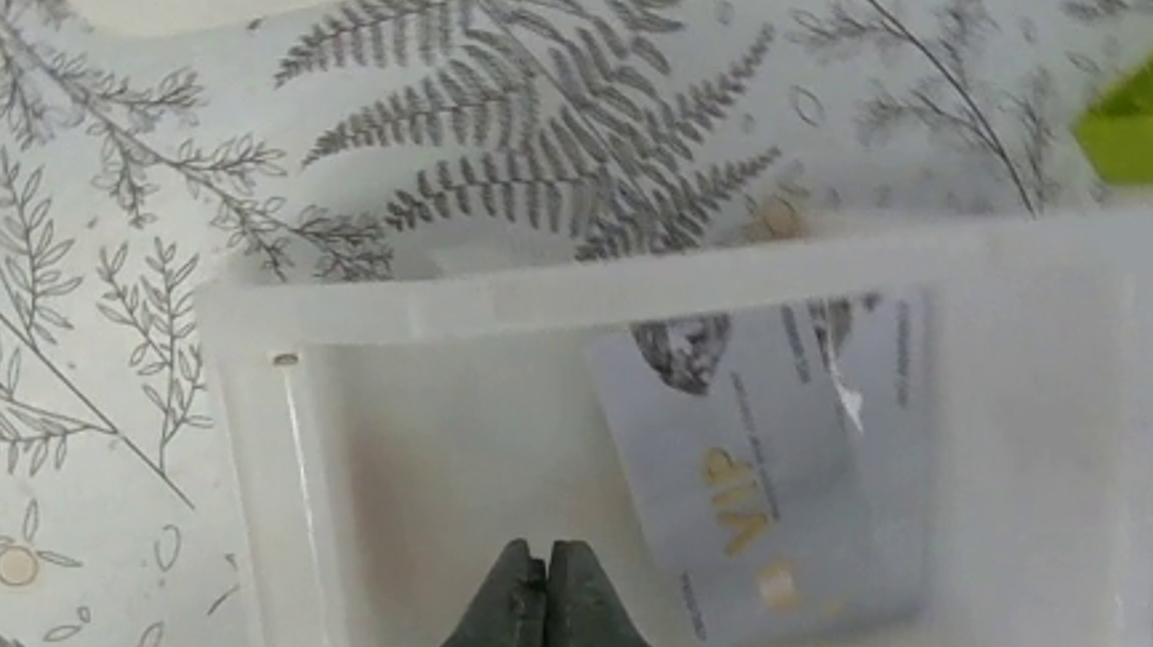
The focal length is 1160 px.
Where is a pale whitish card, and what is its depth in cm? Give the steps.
Location: (765, 403)
Endpoints: (633, 490), (924, 457)
Apparent span = √((924 - 633)² + (490 - 457)²) = 293 px
Actual span ≈ 7.3 cm
Distance from the camera = focal length · actual span / apparent span = 1160 · 7.3 / 293 = 28.9 cm
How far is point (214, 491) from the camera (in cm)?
26.5
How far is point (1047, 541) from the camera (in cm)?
24.7
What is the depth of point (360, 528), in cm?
27.1
